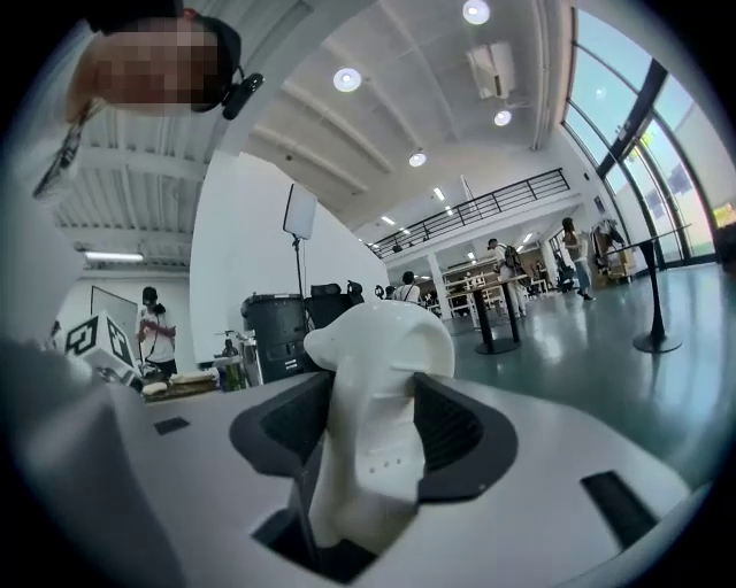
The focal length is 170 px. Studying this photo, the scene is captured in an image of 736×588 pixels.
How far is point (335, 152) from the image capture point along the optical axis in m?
4.638

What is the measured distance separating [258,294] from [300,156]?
5208 millimetres

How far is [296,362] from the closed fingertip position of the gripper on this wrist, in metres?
1.566

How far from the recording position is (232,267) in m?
1.218

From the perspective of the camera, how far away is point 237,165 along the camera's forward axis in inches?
47.08

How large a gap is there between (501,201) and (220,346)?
21.277ft

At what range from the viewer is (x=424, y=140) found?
4.456 meters

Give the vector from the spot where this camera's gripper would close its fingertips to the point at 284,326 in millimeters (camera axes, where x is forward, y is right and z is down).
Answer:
(1313, -740, 279)

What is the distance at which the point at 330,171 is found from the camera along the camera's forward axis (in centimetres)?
526.7

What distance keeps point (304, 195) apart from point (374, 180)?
6145 mm

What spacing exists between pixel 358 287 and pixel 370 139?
519.2 centimetres

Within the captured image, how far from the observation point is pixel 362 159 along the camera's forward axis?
16.796 ft

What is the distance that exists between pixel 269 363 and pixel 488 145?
737.2 centimetres

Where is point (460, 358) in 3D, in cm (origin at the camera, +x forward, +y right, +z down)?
(181.7, 106.7, 82.0)

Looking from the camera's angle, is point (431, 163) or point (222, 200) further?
point (431, 163)

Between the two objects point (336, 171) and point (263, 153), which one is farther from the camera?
point (336, 171)

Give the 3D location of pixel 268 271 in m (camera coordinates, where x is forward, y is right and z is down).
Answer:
(1.551, -0.986, -0.171)

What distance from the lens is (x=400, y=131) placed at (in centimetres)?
420.6

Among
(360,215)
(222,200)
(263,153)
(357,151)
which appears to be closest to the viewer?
(222,200)

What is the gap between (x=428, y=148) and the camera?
4.806 meters

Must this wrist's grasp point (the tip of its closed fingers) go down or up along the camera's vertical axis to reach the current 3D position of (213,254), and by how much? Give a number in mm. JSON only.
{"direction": "up", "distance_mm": 305}

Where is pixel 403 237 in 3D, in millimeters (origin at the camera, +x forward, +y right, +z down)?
(6570, 1313, -2041)

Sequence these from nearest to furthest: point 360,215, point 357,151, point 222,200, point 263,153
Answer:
point 222,200, point 263,153, point 357,151, point 360,215

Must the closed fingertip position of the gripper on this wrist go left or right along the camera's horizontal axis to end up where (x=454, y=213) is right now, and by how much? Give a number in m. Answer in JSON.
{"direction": "right", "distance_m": 2.801}

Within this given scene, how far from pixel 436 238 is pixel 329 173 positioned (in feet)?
14.090

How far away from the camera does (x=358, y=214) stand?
280.30 inches

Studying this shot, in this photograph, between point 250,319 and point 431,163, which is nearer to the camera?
point 250,319
